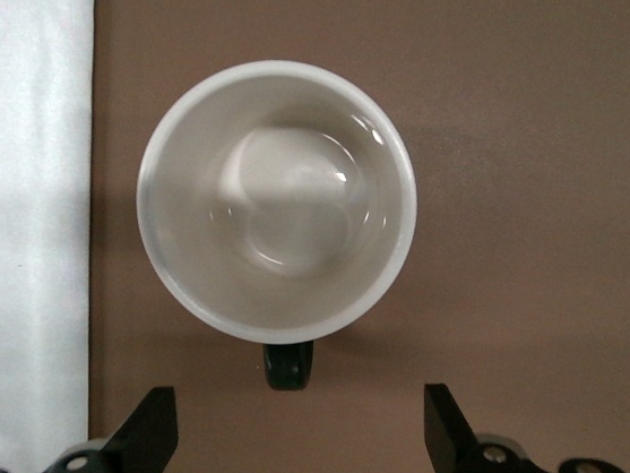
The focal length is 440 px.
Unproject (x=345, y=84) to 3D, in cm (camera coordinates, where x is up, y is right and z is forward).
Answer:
(5.7, 1.1, 16.3)

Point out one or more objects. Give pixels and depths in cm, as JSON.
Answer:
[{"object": "mug", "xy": [275, 198], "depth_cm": 23.2}]

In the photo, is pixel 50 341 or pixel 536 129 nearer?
pixel 536 129

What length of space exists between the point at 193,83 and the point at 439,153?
13.3cm

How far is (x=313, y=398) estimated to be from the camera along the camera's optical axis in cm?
24.6

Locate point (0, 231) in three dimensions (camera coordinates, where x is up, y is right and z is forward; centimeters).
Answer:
(0.3, -17.3, 24.5)

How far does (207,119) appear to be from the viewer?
170mm

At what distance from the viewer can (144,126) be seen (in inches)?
9.20

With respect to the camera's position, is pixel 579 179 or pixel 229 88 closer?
pixel 229 88

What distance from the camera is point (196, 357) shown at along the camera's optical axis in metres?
0.247

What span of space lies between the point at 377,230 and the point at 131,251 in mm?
136

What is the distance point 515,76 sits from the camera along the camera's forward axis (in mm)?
218

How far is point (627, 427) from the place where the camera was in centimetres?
23.5

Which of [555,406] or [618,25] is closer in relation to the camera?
[618,25]

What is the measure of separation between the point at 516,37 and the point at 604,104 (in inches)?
2.23

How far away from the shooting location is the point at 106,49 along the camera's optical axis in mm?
231

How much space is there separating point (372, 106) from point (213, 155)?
0.081 m

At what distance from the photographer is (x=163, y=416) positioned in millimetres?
141
